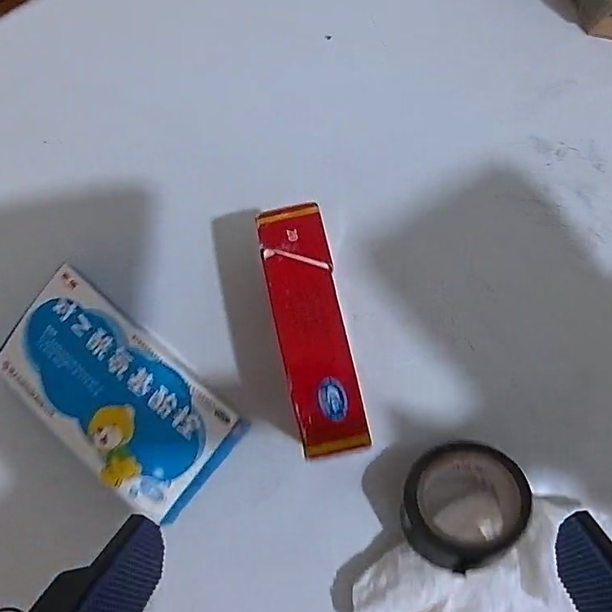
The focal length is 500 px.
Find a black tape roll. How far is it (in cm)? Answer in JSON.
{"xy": [463, 475], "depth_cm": 20.6}
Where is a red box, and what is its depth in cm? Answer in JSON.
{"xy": [296, 262], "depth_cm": 16.6}
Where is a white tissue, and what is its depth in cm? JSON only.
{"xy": [427, 610], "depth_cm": 21.2}
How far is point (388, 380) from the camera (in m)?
0.222
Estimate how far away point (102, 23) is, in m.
0.210
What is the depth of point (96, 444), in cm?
18.7
